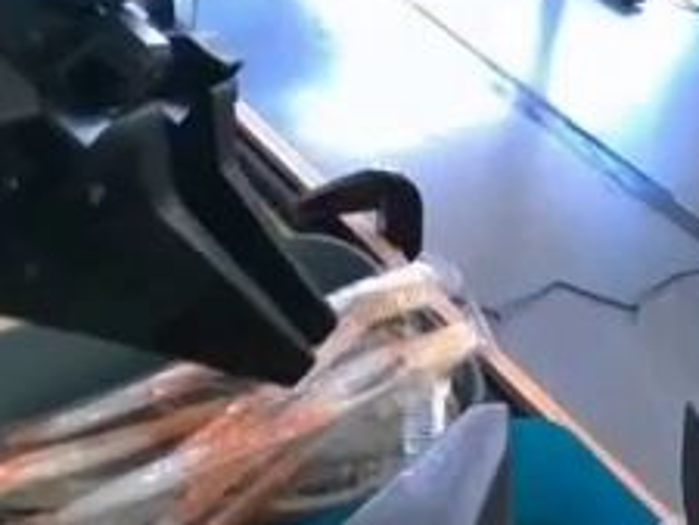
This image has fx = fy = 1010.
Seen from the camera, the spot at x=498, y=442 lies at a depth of 3.6 inches.
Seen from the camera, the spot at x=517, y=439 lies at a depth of 16.3 inches.
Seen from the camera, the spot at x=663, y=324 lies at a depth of 73.1 inches.
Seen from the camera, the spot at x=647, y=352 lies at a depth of 70.6 inches.
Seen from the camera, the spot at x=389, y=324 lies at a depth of 17.0 inches.
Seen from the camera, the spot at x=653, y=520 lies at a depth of 14.8 inches.
